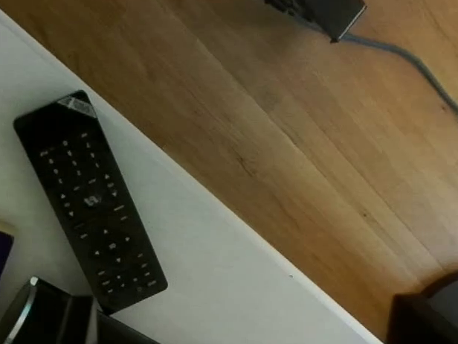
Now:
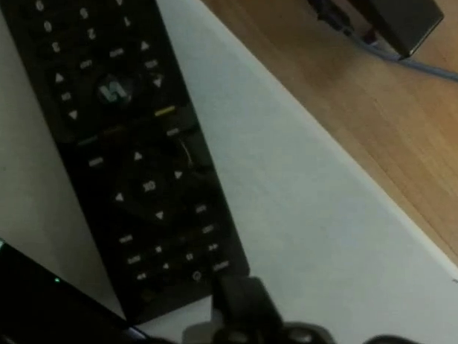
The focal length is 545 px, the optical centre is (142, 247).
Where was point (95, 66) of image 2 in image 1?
[81, 189]
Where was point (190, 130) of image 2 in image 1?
[133, 216]
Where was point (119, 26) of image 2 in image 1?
[93, 168]
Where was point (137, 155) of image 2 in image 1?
[105, 231]
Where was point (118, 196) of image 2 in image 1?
[96, 252]
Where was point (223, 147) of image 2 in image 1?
[154, 213]
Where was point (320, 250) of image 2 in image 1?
[212, 264]
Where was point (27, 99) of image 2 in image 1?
[43, 195]
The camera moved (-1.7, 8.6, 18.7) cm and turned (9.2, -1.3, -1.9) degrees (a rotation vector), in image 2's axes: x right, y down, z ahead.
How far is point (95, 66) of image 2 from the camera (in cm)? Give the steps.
In image 1: (81, 189)
Lens distortion: small
With the camera's turn undone = (81, 189) rotated by (-9.2, 1.3, 1.9) degrees = (94, 275)
Disparity in y = 275 - 66 = 209 px
Pixels from centre = 275 - 247 = 28 px
Depth = (focal length × move down - pixels from centre × move ahead) / disparity = (545 × 8.6 - 28 × 18.7) / 209 = (4687 - 523.6) / 209 = 4163.4 / 209 = 19.9 cm
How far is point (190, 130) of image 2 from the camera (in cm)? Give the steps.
In image 1: (133, 216)
Lens distortion: small
With the camera's turn undone = (133, 216) rotated by (-9.2, 1.3, 1.9) degrees = (145, 304)
Disparity in y = 304 - 130 = 174 px
Pixels from centre = 304 - 247 = 57 px
Depth = (focal length × move down - pixels from centre × move ahead) / disparity = (545 × 8.6 - 57 × 18.7) / 174 = (4687 - 1065.9) / 174 = 3621.1 / 174 = 20.8 cm
